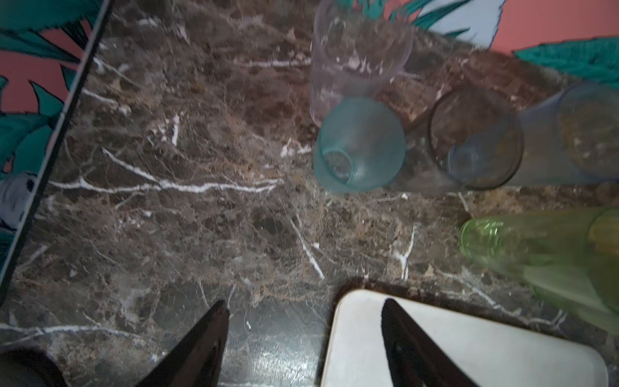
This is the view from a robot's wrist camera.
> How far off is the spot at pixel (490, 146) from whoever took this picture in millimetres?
About 183 mm
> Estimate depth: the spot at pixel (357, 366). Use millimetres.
About 273 mm
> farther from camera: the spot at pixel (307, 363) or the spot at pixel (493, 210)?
The spot at pixel (493, 210)
